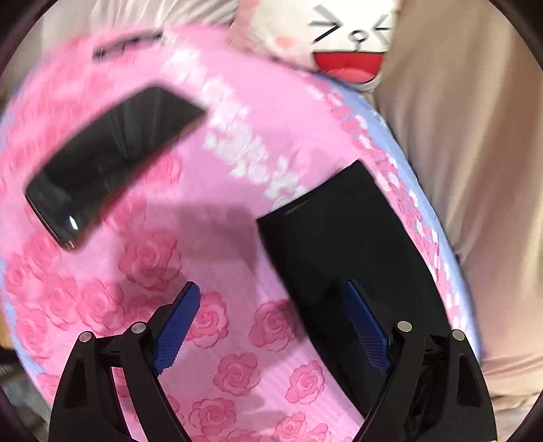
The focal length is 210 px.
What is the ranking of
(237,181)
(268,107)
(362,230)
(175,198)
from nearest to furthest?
(175,198), (237,181), (362,230), (268,107)

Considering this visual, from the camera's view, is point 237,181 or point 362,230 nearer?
point 237,181

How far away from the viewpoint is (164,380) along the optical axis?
0.081 metres

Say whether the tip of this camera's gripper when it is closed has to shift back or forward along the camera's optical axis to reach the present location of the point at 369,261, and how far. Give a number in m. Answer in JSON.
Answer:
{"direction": "forward", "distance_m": 0.042}

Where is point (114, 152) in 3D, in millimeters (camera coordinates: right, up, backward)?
(-106, 51, -104)

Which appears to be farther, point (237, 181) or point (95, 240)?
point (237, 181)

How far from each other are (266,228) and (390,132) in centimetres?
45.5

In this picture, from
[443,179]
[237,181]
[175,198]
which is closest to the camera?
[175,198]

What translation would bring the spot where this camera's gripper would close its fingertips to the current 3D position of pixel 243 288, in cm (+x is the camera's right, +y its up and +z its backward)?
(-1.9, -0.3, 0.3)

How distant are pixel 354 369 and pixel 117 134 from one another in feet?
0.820

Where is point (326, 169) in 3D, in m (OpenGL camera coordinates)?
(0.059, 0.066, -0.223)

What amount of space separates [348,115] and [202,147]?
1.018 feet

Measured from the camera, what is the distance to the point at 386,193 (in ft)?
0.959

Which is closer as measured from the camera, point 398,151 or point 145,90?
point 145,90

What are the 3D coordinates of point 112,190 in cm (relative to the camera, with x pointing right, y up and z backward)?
(-9.7, 2.3, -9.8)

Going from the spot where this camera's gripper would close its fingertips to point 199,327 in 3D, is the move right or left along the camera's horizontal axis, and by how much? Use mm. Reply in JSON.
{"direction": "left", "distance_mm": 41}

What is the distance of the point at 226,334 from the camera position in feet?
0.364

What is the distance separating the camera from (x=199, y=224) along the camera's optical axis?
0.419 feet

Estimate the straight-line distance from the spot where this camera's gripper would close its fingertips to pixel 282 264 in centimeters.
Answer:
1.6

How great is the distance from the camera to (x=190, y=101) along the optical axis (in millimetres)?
153

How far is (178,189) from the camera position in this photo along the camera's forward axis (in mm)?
128

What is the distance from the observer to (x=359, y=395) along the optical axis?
0.410 ft

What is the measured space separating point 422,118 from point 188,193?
0.469 meters

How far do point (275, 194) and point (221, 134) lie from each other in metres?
0.070

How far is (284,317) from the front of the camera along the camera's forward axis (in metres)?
0.134

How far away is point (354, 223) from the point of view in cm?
17.8

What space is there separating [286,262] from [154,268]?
8.4 centimetres
